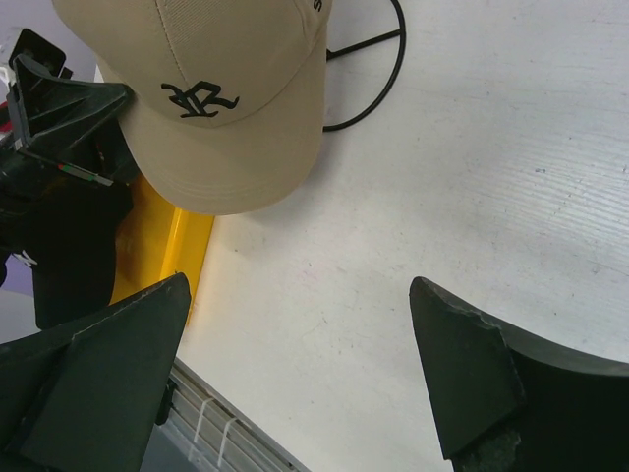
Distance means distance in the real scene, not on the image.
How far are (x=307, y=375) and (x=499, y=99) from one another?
12.03 inches

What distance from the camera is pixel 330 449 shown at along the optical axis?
38.1 centimetres

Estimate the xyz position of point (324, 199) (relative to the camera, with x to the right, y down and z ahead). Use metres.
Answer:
(0.010, -0.042, 0.382)

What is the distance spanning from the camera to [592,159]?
25.7 centimetres

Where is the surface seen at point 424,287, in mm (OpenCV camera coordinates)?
(38, 16, 134)

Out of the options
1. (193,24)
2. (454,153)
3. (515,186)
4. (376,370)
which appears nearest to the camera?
(193,24)

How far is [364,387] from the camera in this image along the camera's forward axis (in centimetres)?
35.8

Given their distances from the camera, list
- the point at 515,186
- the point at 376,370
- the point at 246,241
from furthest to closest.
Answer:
1. the point at 246,241
2. the point at 376,370
3. the point at 515,186

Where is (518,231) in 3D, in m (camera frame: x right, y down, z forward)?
(0.151, -0.008, 0.283)

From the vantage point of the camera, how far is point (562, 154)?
10.48 inches

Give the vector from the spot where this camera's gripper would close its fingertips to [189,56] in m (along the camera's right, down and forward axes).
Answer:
(-0.062, -0.117, 0.057)

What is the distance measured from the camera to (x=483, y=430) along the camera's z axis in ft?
0.284

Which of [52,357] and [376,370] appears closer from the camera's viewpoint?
[52,357]

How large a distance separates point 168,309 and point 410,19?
1.054ft

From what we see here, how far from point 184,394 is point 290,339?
214 mm

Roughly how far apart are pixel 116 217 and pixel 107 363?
460 mm

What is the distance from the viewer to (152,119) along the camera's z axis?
0.285 meters

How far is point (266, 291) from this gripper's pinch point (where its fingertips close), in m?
0.285

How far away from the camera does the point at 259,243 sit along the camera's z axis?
43.3 centimetres

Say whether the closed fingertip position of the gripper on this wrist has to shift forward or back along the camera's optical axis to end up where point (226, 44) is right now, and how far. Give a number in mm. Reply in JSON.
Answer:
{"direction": "forward", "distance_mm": 57}

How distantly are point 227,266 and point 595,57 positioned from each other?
391 mm

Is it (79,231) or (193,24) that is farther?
(79,231)

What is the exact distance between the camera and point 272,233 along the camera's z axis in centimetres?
42.1

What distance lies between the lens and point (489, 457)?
0.275 feet

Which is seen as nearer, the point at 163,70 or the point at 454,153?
the point at 163,70

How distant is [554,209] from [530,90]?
89 millimetres

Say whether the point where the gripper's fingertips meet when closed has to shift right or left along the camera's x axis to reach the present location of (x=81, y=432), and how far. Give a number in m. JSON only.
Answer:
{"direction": "left", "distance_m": 0.044}
